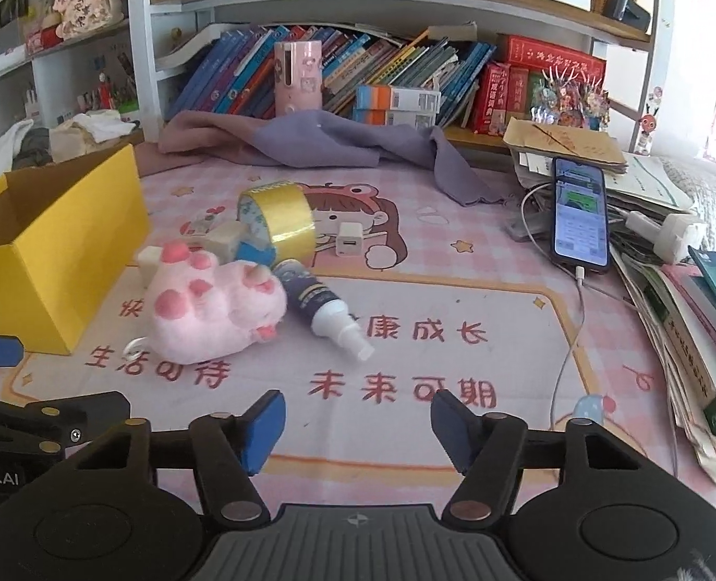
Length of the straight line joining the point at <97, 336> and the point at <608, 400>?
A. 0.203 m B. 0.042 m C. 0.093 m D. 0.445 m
D

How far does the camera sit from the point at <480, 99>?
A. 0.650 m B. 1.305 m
A

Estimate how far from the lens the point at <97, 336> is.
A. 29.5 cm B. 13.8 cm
A

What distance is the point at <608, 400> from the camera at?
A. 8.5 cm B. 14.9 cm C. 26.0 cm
C

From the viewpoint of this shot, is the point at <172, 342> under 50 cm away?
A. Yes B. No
A

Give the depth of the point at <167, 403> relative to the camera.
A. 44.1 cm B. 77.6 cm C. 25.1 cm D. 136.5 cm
C

